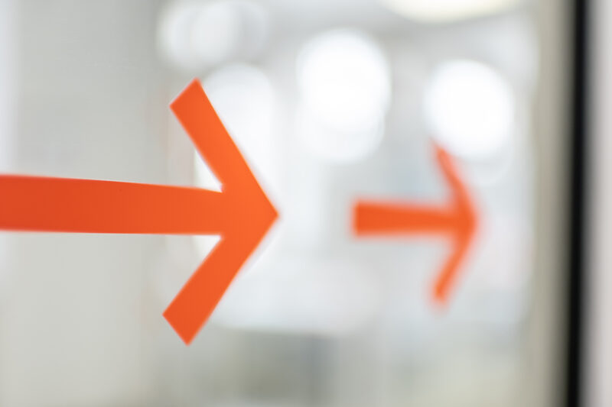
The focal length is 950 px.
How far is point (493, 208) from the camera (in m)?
0.815
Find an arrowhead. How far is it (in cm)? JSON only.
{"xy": [235, 214], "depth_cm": 45.6}
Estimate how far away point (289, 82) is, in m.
0.586
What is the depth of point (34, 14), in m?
0.425
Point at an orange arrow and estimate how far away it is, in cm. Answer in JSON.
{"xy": [425, 222], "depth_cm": 65.9}
